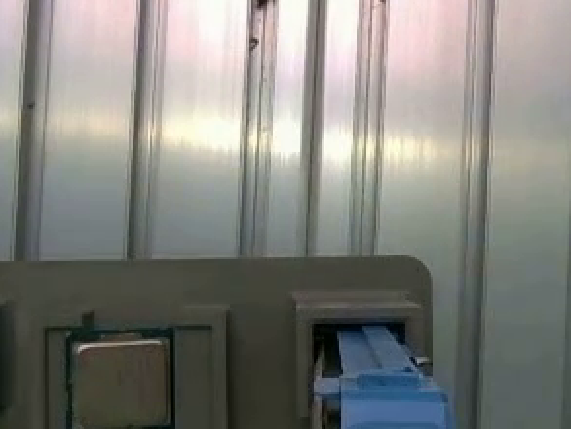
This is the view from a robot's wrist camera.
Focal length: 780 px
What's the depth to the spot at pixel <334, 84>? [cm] 28.1 centimeters
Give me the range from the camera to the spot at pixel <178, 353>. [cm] 26.3 centimeters
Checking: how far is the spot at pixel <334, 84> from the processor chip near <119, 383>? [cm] 12.8 centimeters
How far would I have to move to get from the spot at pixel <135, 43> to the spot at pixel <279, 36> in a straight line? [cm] 5.2 centimeters
